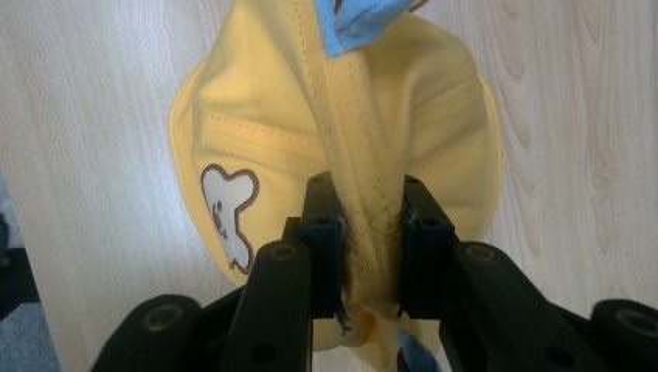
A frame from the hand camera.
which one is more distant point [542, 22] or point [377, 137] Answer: Point [542, 22] is the more distant one.
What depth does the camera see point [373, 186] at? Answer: The camera is 8.5 cm from point [373, 186].
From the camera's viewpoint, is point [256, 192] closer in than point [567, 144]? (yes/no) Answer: Yes.
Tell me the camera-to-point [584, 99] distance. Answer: 25.2 cm from the camera.
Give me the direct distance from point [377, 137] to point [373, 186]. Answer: Best guess: 1.3 cm.
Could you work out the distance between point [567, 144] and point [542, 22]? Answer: Approximately 9.2 cm.
